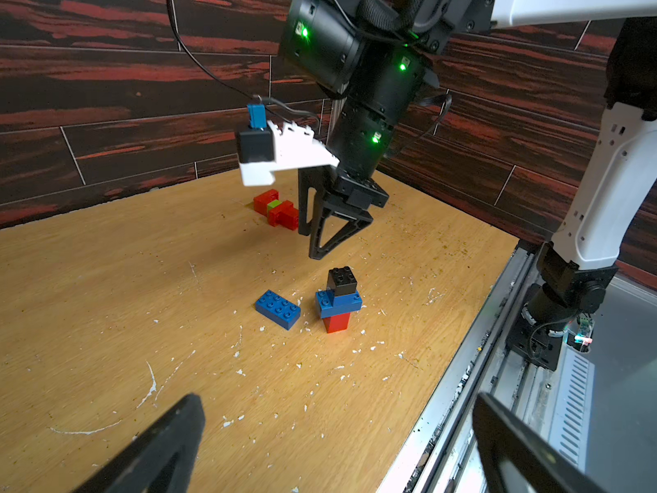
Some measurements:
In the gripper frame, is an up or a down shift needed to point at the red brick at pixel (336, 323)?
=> down
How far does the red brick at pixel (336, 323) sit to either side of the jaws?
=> right 0.4 in
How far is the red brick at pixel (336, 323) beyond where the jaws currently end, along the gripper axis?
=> 10.2 in
